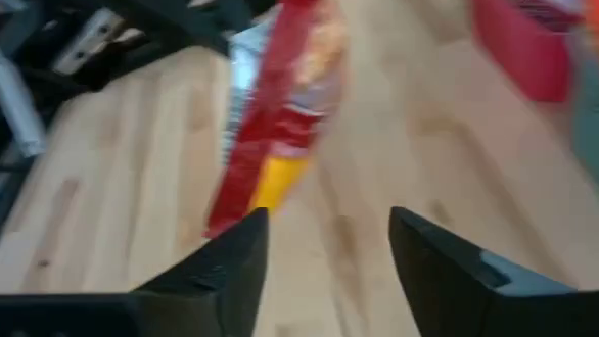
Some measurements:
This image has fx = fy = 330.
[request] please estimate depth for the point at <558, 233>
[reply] 0.197 meters
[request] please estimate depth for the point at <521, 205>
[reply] 0.213 meters
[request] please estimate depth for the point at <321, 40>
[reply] 0.137 meters
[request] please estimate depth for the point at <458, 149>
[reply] 0.252 meters
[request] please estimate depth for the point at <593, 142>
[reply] 0.180 meters
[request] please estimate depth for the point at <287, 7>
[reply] 0.138 meters
